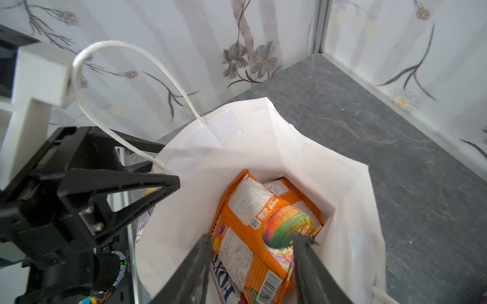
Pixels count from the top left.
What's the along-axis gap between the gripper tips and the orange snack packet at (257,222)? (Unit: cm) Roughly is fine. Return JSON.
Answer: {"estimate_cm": 10}
